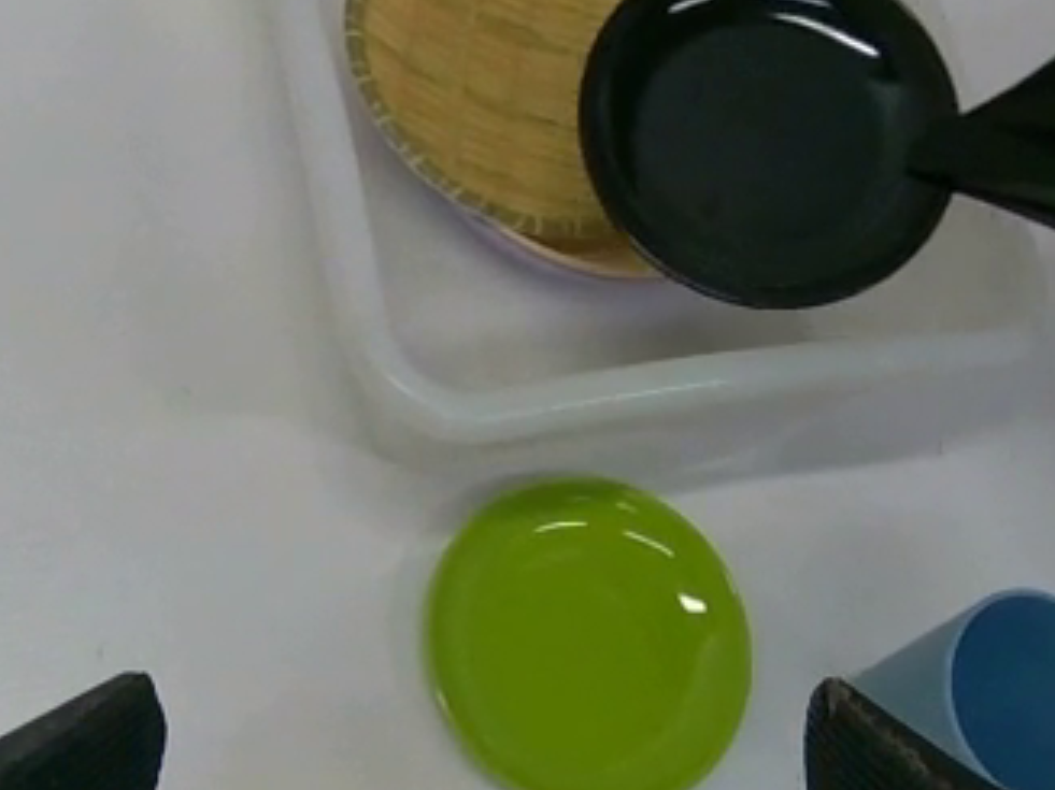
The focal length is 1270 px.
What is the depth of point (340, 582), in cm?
53.9
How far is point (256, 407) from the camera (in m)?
0.550
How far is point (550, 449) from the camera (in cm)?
58.4
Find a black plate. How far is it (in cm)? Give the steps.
Position in the image: (766, 88)
Opposite edges: (582, 127), (924, 127)
Size in pixels = 924 - 582 = 342 px
True size ~ 13.4 cm
Distance from the camera = focal length * true size / size in pixels = 1270 * 13.4 / 342 = 49.8 cm
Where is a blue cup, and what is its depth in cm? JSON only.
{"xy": [1017, 685], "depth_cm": 52.7}
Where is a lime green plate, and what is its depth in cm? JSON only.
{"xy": [585, 623], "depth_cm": 56.1}
